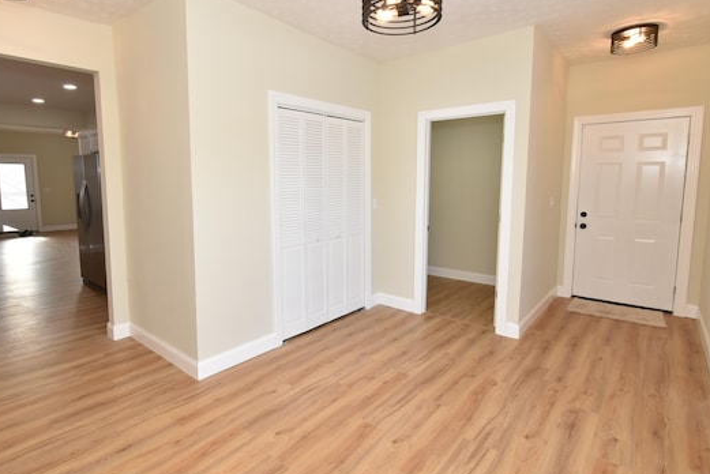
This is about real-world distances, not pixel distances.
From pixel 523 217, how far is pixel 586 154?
170cm

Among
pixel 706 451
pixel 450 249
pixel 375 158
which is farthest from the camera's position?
pixel 450 249

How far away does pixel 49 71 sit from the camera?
13.9 ft

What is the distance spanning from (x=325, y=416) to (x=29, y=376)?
7.28 feet

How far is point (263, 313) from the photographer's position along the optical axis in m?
3.24

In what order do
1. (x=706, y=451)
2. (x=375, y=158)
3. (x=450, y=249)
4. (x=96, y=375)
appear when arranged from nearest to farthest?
(x=706, y=451) < (x=96, y=375) < (x=375, y=158) < (x=450, y=249)

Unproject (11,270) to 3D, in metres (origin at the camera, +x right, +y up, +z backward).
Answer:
(-5.41, -0.52, -5.86)

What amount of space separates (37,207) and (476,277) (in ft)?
35.6

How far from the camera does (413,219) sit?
4174 millimetres

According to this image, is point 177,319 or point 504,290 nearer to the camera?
point 177,319

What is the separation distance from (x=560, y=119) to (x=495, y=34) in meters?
1.49

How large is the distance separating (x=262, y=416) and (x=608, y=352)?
2.87m

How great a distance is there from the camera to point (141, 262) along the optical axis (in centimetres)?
325

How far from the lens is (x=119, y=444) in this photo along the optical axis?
7.04 ft

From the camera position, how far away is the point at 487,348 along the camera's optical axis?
349 centimetres

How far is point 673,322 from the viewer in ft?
13.7

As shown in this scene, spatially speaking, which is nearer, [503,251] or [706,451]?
[706,451]

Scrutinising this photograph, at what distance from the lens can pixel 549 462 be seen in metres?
2.15

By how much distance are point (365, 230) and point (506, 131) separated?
5.51 ft

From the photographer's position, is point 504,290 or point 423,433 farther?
point 504,290

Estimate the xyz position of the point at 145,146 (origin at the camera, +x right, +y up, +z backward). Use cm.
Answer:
(-167, 72, -297)

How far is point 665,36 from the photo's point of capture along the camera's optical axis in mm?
3609

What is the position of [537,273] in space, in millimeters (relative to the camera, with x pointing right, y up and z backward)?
(1859, -359, -4179)
